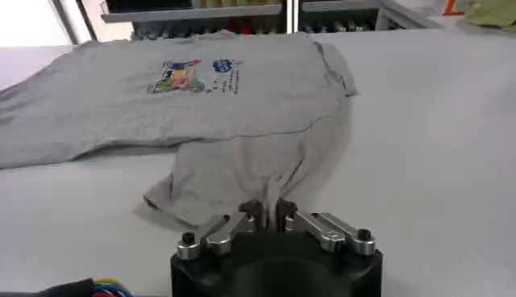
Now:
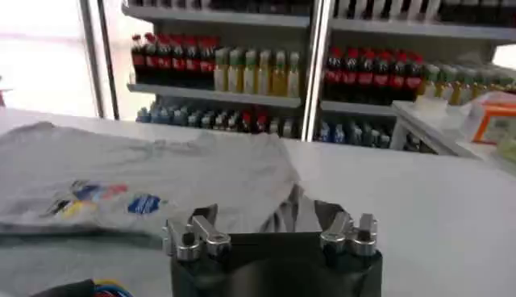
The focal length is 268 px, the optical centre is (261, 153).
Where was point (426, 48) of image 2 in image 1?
out of view
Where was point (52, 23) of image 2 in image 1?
out of view
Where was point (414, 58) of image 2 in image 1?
out of view
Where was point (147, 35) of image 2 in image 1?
out of view
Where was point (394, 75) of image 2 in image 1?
out of view
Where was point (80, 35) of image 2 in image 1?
out of view
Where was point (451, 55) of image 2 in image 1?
out of view
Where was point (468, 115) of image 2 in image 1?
out of view
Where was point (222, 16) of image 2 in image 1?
out of view
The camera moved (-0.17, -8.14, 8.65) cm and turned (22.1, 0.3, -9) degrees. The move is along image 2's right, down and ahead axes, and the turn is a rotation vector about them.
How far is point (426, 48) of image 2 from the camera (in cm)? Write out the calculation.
Same point in image 1: out of view, so can't triangulate
Depth by eye ≈ 139.1 cm
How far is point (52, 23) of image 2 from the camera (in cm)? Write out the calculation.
Same point in image 1: out of view, so can't triangulate
Depth by eye ≈ 193.7 cm
